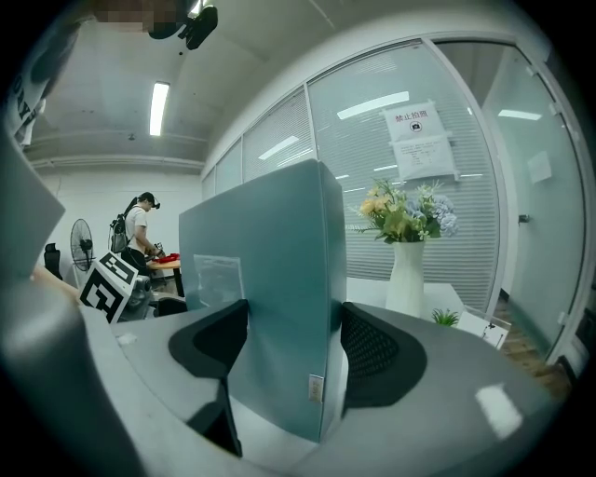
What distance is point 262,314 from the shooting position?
8.9 centimetres

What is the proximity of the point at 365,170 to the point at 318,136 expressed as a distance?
1.518 feet

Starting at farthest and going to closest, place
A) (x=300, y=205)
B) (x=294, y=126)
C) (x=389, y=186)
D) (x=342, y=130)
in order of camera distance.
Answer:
(x=294, y=126)
(x=342, y=130)
(x=389, y=186)
(x=300, y=205)

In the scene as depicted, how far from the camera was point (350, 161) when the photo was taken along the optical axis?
0.80 meters

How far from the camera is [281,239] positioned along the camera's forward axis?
0.08 metres

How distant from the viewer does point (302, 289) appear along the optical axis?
2.92 inches

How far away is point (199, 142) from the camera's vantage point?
2.70 m

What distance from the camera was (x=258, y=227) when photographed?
3.42 inches

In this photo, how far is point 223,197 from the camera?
3.95 inches

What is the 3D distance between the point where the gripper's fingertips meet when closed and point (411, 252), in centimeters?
28.8

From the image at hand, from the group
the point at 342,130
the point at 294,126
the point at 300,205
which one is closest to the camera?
the point at 300,205

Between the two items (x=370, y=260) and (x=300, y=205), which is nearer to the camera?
(x=300, y=205)

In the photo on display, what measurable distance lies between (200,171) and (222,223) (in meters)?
4.16

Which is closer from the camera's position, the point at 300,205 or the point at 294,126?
the point at 300,205

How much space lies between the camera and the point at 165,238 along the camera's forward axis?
8.366 ft

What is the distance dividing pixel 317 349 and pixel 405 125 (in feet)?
3.37

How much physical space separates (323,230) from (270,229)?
1.26 inches

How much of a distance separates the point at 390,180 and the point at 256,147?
55.56 inches

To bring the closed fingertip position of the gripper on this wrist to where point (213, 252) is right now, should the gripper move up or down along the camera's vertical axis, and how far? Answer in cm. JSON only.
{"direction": "up", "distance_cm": 3.8}

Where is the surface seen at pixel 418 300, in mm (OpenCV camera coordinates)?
(279, 148, 243)

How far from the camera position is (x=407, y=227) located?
0.24 m

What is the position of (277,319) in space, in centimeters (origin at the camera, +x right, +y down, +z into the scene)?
(-1.2, 5.4, 8.3)

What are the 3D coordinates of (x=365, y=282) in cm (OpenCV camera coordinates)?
(32.6, 22.3, 60.2)

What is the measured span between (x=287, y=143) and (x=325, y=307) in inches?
53.33

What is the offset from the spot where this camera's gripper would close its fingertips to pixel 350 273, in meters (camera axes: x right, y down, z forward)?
(0.370, 0.201, 0.777)

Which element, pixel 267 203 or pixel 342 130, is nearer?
pixel 267 203

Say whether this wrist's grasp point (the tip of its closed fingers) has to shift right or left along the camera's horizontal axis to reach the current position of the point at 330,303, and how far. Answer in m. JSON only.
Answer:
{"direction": "right", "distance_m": 0.025}
